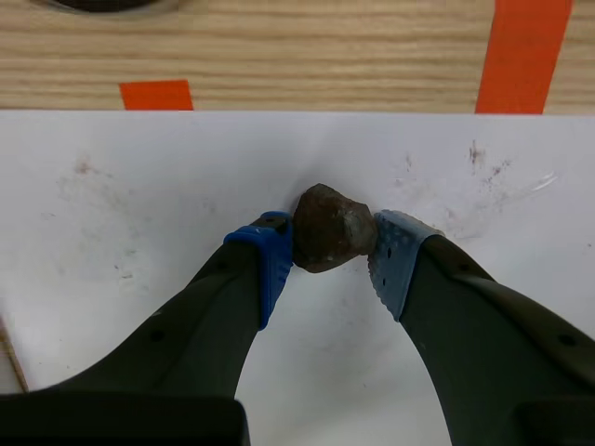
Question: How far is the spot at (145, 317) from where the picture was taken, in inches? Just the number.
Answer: 5.3

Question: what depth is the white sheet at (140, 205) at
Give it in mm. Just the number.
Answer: 118

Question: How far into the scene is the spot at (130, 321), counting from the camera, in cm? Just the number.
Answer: 13.5

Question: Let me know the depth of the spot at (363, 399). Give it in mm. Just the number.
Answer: 153

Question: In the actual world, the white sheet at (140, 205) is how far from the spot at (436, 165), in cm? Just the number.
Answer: 9.5

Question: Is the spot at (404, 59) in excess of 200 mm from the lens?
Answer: No

